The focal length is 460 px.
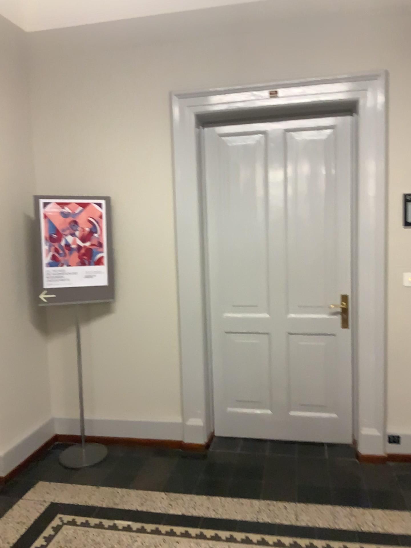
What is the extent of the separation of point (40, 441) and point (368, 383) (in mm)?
2309

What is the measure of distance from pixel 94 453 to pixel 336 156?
2643 mm

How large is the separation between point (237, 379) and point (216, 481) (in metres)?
0.78

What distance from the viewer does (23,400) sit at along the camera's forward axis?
124 inches

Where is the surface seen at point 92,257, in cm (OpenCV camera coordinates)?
(-78, -8, 315)

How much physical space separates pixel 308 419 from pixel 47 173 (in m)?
2.61

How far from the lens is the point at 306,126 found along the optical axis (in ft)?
10.2

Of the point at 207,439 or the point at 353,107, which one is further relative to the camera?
the point at 207,439

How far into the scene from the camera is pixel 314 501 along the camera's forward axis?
259 centimetres

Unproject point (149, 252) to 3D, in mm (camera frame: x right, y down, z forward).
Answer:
(-389, -109, 3248)

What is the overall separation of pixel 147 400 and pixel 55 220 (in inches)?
56.8

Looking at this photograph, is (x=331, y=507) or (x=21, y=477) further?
(x=21, y=477)

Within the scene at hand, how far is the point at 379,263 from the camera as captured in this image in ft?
9.49

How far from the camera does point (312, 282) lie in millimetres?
3215

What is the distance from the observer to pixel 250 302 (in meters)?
3.31

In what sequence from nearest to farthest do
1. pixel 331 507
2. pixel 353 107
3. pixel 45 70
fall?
pixel 331 507 < pixel 353 107 < pixel 45 70

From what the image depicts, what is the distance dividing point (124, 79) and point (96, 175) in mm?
692

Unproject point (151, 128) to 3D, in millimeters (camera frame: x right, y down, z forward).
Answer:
(-364, -966, 3164)

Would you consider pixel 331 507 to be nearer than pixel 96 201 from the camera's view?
Yes

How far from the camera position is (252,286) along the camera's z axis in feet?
10.8

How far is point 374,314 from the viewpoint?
295cm

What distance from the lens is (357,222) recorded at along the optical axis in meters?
3.06

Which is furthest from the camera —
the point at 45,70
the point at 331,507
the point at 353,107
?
the point at 45,70
